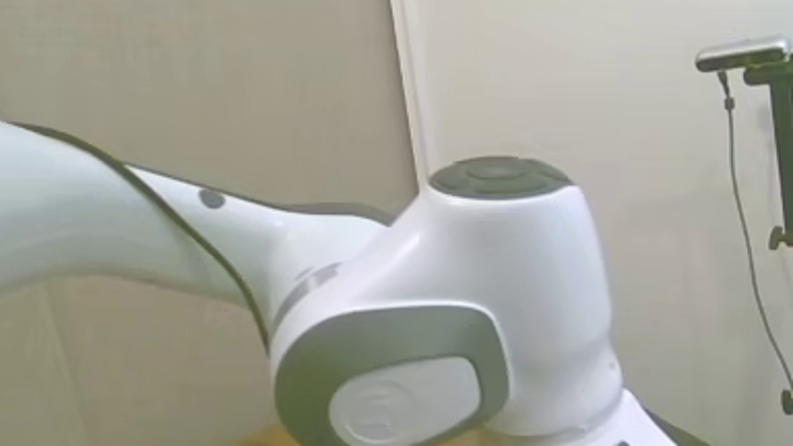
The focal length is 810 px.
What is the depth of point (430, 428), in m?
0.382
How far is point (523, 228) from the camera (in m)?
0.371
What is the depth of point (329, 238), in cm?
45.4
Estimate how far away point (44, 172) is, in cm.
36.7
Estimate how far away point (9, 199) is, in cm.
34.3
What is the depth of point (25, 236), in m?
0.360
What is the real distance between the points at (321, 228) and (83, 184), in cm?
12.4
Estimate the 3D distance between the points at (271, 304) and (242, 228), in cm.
4.9
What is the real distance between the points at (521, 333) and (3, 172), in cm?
23.5
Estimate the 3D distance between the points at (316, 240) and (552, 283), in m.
0.149
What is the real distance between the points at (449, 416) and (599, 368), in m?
0.087
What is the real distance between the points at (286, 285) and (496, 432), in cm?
14.0
